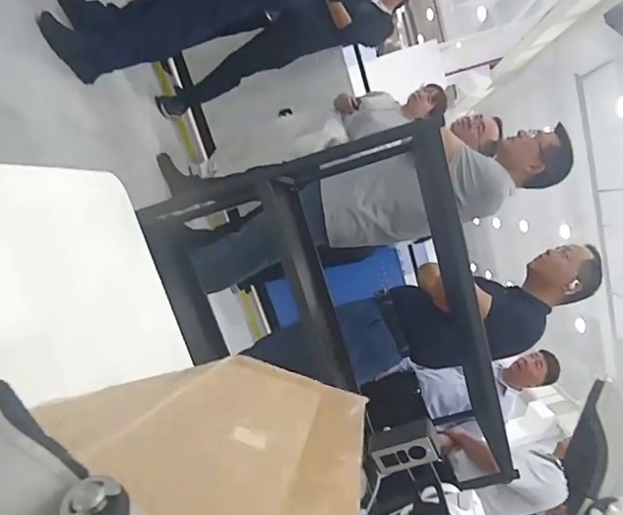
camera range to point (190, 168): 2728 mm
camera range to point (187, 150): 2845 mm
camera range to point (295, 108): 2830 mm
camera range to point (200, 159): 2887 mm
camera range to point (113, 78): 2224 mm
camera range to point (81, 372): 450 mm
